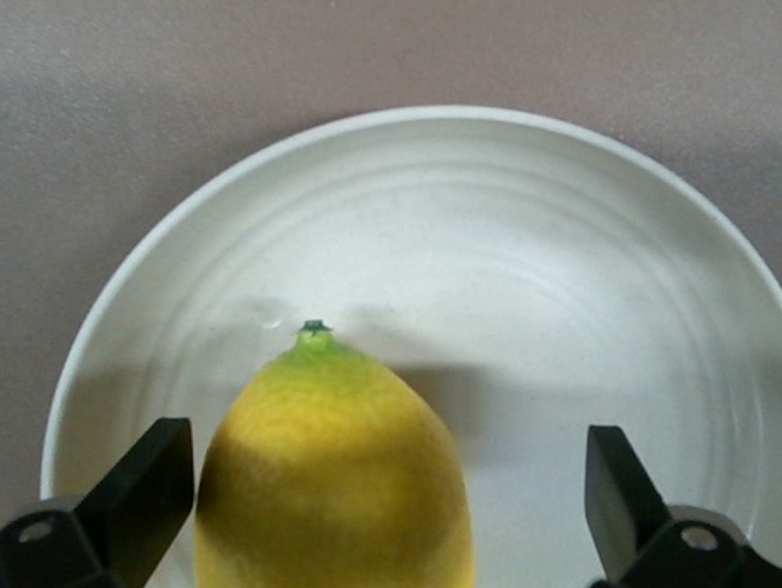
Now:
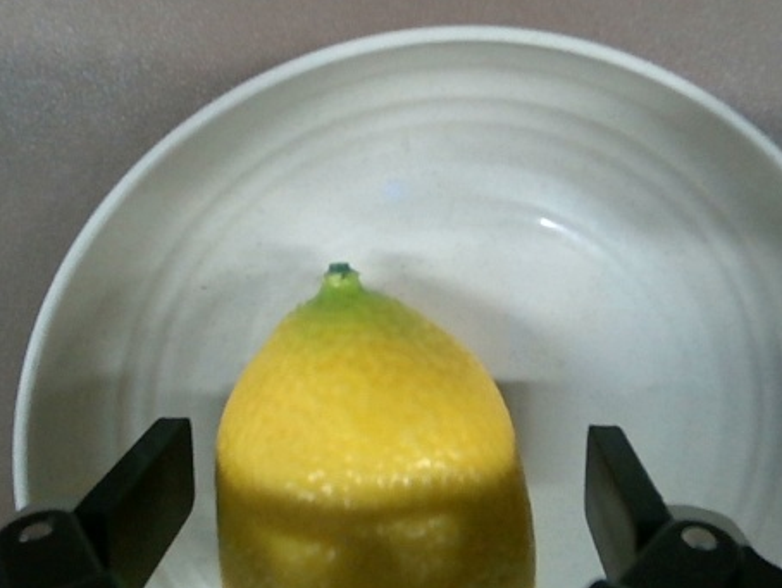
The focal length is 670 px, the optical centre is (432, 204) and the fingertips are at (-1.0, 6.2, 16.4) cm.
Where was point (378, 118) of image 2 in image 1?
[371, 179]
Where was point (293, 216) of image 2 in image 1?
[294, 265]
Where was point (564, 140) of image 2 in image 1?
[536, 199]
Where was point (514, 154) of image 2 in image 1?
[492, 211]
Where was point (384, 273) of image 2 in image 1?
[362, 323]
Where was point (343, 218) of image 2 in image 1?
[339, 266]
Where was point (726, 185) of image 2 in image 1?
[677, 240]
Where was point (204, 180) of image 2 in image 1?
[216, 234]
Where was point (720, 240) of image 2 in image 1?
[674, 288]
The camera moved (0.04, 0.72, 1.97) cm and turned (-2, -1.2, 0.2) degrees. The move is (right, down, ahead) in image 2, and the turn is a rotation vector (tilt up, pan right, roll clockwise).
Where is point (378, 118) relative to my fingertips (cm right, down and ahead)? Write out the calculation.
In image 1: (371, 179)
Lens distortion: small
With the camera's turn undone = (371, 179) rotated by (2, 1.2, -0.2) degrees = (385, 156)
Disparity in y = 156 - 118 = 38 px
Pixels from centre = 156 - 204 = -48 px
Depth = (focal length × move down - pixels from centre × move ahead) / disparity = (670 × 0.72 - (-48) × 1.97) / 38 = (482.4 - (-94.56)) / 38 = 576.96 / 38 = 15.2 cm
Right of the camera = (x - centre x) × depth / focal length = (378 - 432) × 15.2 / 670 = -1.2 cm
Down from the camera = (y - centre y) × depth / focal length = (118 - 204) × 15.2 / 670 = -2.0 cm
Offset = (right, down, depth) - fingertips = (-1.2, -2.0, 15.2) - (-1.0, 6.2, 16.4) = (-0.2, -8.2, -1.2) cm
Between the fingers? no
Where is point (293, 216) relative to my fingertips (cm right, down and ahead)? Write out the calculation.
In image 1: (294, 265)
Lens distortion: small
With the camera's turn undone = (294, 265) rotated by (2, 1.2, -0.2) degrees = (309, 242)
Disparity in y = 242 - 216 = 26 px
Pixels from centre = 242 - 204 = 38 px
Depth = (focal length × move down - pixels from centre × move ahead) / disparity = (670 × 0.72 - 38 × 1.97) / 26 = (482.4 - 74.86) / 26 = 407.54 / 26 = 15.7 cm
Right of the camera = (x - centre x) × depth / focal length = (293 - 432) × 15.7 / 670 = -3.3 cm
Down from the camera = (y - centre y) × depth / focal length = (216 - 204) × 15.7 / 670 = 0.3 cm
Offset = (right, down, depth) - fingertips = (-3.3, 0.3, 15.7) - (-1.0, 6.2, 16.4) = (-2.3, -5.9, -0.7) cm
Between the fingers? no
